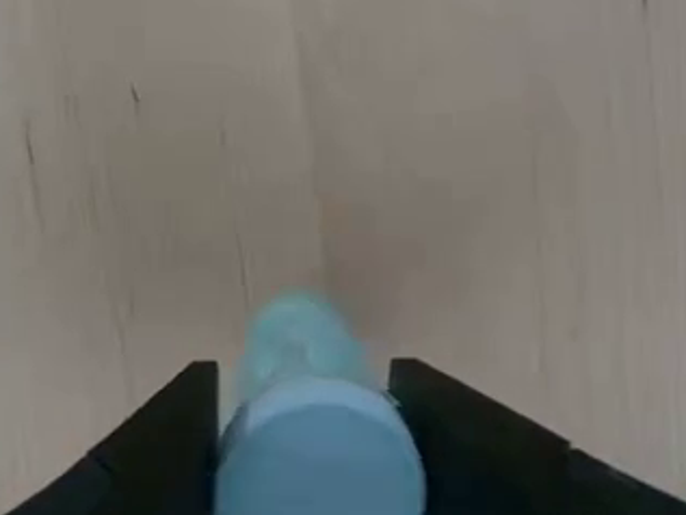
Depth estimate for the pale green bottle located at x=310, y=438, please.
~8.4 cm.

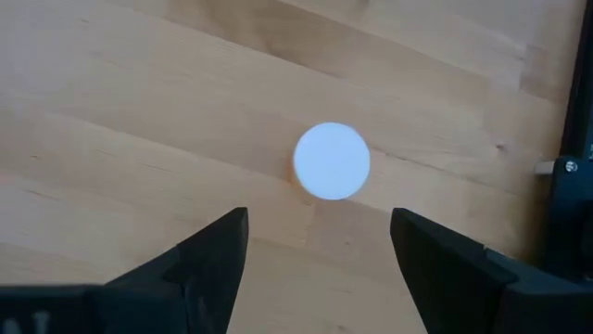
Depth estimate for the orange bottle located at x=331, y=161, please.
~17.3 cm.

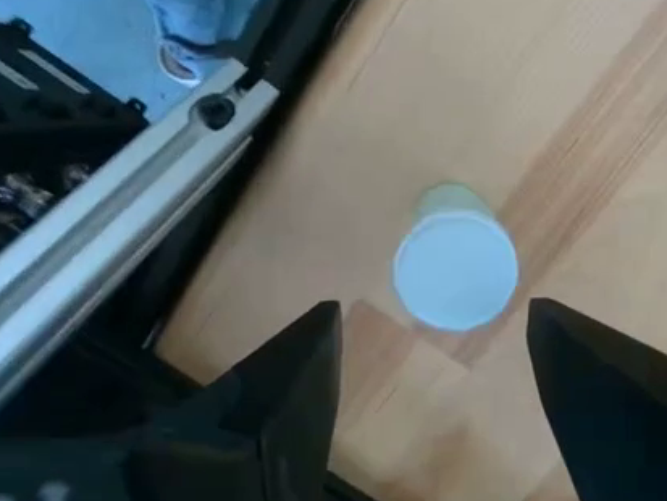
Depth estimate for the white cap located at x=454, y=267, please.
~10.9 cm.

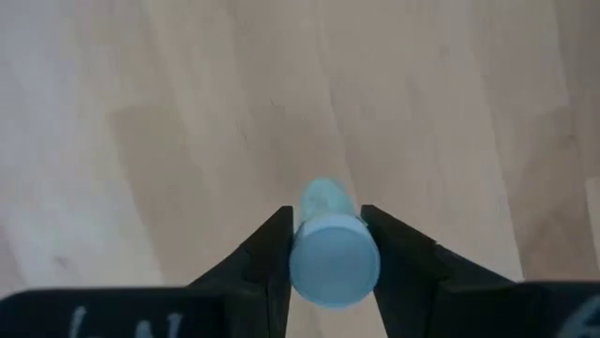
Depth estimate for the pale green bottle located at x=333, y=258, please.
~8.3 cm.

